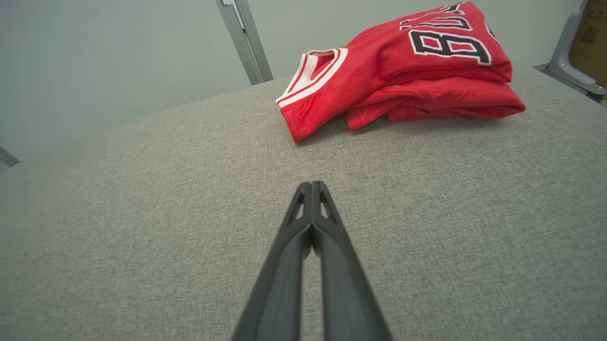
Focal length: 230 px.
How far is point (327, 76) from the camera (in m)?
0.243
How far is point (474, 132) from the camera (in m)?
0.212
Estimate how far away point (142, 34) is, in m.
0.593
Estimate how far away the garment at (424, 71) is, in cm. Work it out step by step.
Actual size: about 21.2 cm
Edge pixels: (276, 100), (506, 55)
Apparent size = sqrt((506 - 276)^2 + (100 - 55)^2) = 234 px
Distance from the camera = focal length * actual size / apparent size = 230 * 21.2 / 234 = 20.8 cm
